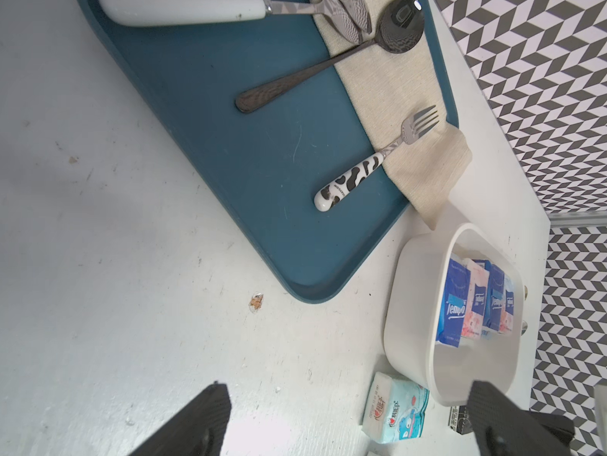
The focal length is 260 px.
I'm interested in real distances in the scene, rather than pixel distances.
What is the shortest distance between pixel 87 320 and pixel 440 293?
23.9cm

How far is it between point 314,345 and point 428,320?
4.01 inches

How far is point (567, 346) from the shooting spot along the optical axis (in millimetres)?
603

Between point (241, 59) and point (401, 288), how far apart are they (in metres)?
0.23

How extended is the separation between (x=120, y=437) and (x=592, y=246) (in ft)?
3.36

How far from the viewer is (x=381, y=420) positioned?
0.23 m

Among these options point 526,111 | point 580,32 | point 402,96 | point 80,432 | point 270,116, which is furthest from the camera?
point 526,111

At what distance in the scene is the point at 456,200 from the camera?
0.37 m

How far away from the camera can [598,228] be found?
2.068ft

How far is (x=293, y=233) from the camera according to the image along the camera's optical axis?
0.20 metres

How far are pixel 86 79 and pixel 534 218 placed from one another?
2.680ft

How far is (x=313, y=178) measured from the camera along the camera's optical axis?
215mm

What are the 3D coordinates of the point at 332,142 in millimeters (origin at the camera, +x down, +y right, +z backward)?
(-70, 27, -227)

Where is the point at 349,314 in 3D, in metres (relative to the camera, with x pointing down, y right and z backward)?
(0.078, 0.045, -0.242)

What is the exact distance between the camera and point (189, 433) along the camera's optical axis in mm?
75

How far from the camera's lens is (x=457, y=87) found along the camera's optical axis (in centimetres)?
35.8

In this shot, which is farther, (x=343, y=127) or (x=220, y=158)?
(x=343, y=127)

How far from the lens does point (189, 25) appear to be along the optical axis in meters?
0.17

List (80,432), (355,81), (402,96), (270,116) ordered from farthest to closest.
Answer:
1. (402,96)
2. (355,81)
3. (270,116)
4. (80,432)

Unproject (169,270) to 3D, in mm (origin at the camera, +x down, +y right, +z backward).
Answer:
(24, -78, -162)

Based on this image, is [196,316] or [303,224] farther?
[303,224]

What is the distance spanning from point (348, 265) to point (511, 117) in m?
0.49

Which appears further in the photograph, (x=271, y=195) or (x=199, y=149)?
(x=271, y=195)
